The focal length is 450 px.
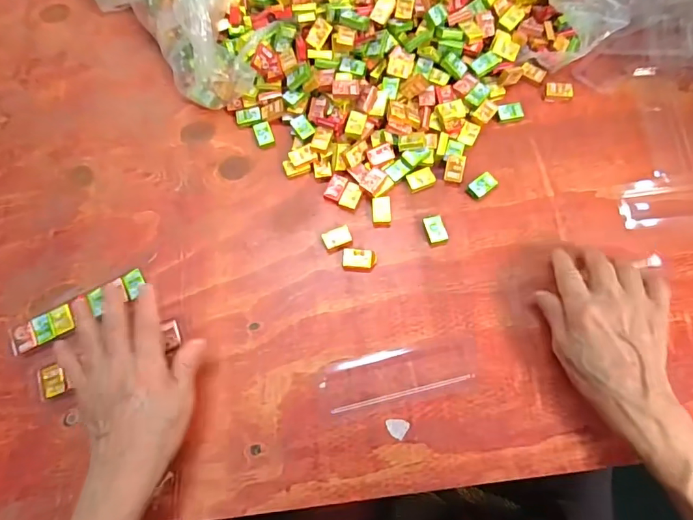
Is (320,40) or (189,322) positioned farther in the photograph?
(320,40)

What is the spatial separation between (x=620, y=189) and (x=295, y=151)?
31.3 cm

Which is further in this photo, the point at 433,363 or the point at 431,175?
the point at 431,175

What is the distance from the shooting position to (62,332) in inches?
15.52

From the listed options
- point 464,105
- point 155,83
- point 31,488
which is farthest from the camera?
point 155,83

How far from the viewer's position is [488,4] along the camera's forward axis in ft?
1.54

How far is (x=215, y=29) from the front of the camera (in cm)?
45.6

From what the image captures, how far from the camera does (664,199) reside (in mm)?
420

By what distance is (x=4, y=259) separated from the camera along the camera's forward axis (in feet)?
1.42

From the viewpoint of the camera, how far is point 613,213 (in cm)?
42.1

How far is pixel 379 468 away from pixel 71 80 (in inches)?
20.23

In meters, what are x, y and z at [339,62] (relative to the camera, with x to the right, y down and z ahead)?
(-0.008, -0.199, 0.456)

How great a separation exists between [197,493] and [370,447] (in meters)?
0.14

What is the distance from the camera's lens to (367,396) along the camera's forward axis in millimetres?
377

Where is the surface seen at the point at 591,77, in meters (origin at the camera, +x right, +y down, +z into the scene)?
(0.258, -0.192, 0.474)

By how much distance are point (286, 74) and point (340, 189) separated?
132 mm

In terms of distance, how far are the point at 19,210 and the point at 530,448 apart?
520 millimetres

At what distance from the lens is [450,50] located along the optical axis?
0.46 metres

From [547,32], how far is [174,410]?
0.51m

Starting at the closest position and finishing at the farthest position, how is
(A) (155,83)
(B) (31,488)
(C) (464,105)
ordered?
(B) (31,488), (C) (464,105), (A) (155,83)

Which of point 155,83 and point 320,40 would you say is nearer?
point 320,40

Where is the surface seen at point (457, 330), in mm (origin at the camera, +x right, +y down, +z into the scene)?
(97, 61, 393)

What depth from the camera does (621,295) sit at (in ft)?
1.14
